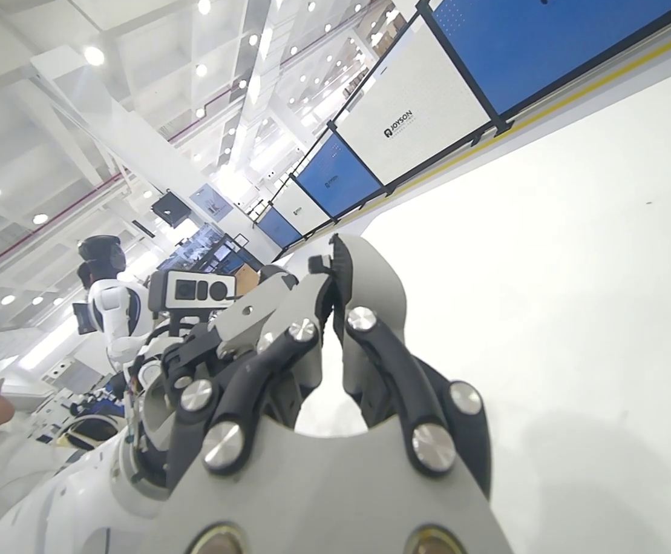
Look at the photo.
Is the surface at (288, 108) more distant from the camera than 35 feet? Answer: no
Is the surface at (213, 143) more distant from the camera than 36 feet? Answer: no
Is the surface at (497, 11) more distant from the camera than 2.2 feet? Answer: yes
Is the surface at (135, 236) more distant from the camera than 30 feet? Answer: no
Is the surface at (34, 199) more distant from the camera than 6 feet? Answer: yes
